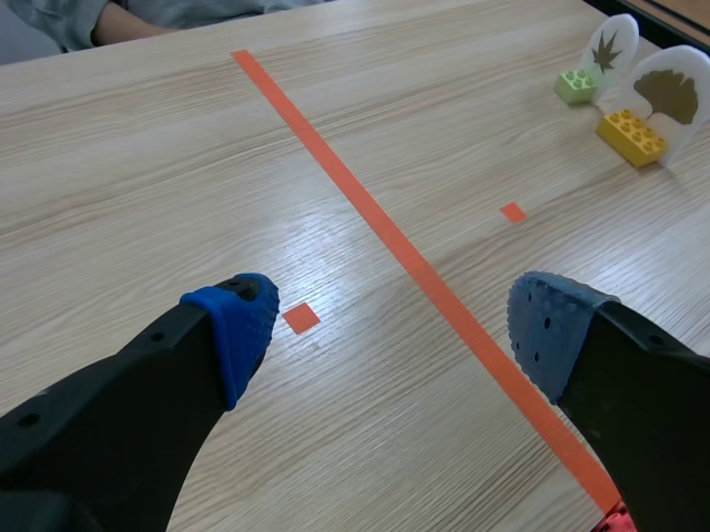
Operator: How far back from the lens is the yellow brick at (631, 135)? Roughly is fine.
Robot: 42 centimeters
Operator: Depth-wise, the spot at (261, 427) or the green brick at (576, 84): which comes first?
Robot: The spot at (261, 427)
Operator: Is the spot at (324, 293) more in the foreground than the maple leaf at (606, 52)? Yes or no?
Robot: Yes
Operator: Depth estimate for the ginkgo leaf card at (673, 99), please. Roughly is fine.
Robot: 40 centimeters
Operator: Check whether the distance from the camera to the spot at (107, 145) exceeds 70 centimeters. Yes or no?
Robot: No
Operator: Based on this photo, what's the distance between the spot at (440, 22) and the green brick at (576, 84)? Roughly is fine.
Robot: 18 centimeters
